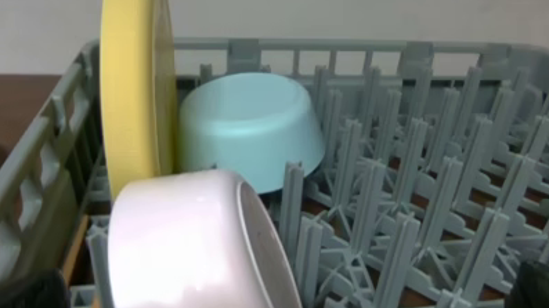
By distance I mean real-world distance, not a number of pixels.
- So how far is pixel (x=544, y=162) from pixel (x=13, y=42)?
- 0.623 meters
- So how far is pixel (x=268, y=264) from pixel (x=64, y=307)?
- 0.108 meters
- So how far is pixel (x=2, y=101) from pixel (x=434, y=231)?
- 0.483 meters
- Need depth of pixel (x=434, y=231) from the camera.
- 0.323 meters
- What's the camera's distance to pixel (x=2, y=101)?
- 0.514 meters
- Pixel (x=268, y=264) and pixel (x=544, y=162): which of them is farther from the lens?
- pixel (x=544, y=162)
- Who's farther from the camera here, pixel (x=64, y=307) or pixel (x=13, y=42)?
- pixel (x=13, y=42)
